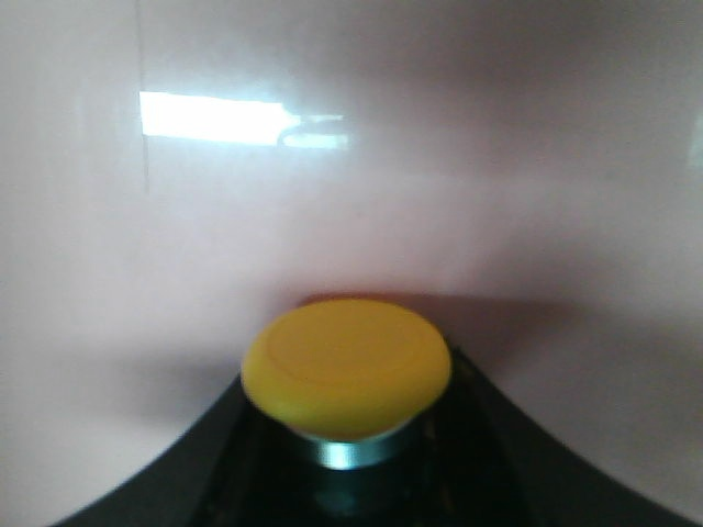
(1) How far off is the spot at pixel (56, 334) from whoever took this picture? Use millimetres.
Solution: roughly 128 mm
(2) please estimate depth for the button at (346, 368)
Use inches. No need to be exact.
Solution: roughly 4 in
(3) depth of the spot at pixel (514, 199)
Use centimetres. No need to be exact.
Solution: roughly 11 cm
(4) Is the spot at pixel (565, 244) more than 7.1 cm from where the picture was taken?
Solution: yep
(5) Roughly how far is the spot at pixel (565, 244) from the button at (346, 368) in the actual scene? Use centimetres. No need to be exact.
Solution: roughly 6 cm
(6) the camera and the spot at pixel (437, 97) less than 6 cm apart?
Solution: nope
